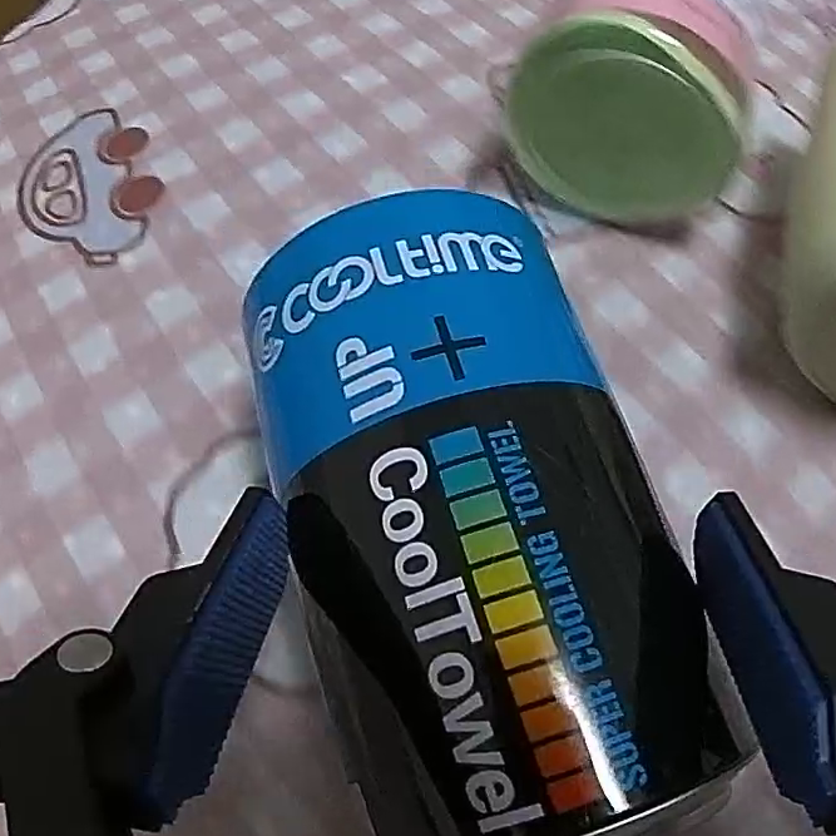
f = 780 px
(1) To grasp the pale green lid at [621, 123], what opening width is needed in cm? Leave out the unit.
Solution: 6.4
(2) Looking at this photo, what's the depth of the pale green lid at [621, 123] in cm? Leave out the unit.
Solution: 19.8
